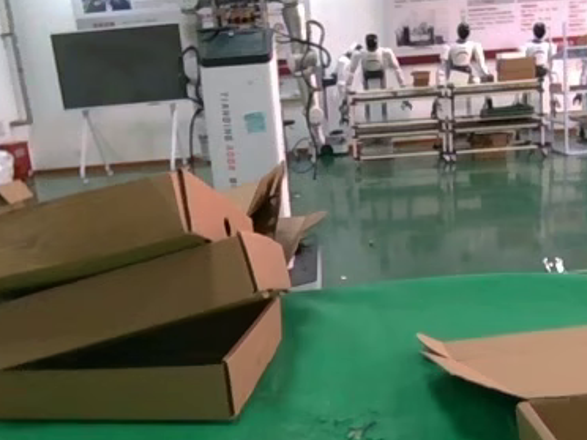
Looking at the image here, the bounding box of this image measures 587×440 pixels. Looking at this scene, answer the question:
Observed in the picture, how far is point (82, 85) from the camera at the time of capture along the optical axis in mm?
6388

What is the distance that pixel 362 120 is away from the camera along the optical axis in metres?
5.91

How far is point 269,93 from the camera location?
2639 millimetres

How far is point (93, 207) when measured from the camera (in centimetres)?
51.5

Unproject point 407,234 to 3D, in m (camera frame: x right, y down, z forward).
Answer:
(0.688, 0.087, 3.700)

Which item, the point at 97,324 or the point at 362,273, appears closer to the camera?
the point at 97,324

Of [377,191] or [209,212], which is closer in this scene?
[209,212]

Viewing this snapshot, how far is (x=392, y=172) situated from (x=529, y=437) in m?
4.96

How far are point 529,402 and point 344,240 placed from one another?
10.789ft

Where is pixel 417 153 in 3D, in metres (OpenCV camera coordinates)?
(1.169, -0.620, 5.837)

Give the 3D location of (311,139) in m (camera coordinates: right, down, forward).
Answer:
(0.172, -0.735, 5.775)

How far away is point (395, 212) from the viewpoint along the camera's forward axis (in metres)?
4.18

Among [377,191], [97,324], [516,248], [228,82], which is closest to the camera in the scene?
[97,324]

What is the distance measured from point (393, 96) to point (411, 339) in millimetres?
5319

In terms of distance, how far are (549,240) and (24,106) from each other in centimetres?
565.4

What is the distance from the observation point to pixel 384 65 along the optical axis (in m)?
5.84

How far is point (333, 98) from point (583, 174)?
2.37 meters

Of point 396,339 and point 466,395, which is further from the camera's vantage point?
point 396,339

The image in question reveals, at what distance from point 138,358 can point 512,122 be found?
5.62m

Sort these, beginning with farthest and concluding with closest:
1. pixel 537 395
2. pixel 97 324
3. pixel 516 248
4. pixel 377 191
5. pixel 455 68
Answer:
pixel 455 68 → pixel 377 191 → pixel 516 248 → pixel 97 324 → pixel 537 395

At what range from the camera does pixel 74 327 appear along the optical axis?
1.805 feet

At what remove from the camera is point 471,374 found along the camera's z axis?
0.47 m

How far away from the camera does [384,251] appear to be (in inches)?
135.06
